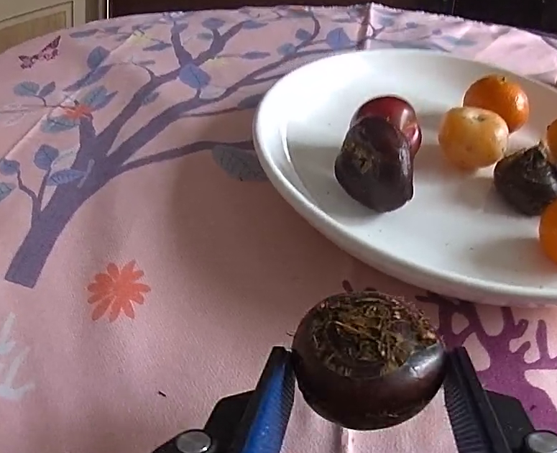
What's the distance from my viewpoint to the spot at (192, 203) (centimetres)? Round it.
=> 24
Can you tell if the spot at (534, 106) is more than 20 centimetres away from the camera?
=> yes
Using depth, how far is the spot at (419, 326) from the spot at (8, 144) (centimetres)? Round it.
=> 33
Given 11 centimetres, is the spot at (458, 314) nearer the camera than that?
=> no
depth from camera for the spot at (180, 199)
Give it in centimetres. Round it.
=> 24
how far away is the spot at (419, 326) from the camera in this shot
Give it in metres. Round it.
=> 0.11
